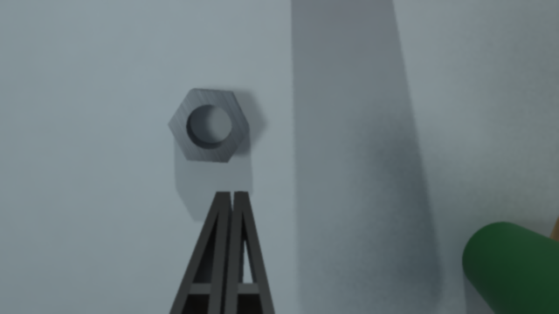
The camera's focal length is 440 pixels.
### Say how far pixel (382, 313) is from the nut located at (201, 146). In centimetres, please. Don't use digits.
Seventeen centimetres

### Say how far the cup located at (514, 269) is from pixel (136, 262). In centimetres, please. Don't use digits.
Twenty-two centimetres

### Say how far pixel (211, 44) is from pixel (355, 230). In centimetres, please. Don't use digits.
Fourteen centimetres

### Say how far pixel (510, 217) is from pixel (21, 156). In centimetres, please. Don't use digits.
Thirty centimetres

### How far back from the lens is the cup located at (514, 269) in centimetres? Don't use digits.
Twenty-four centimetres

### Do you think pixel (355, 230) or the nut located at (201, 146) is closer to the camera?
The nut located at (201, 146)

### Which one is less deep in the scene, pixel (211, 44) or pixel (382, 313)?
Pixel (211, 44)

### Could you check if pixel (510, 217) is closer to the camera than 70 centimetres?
Yes

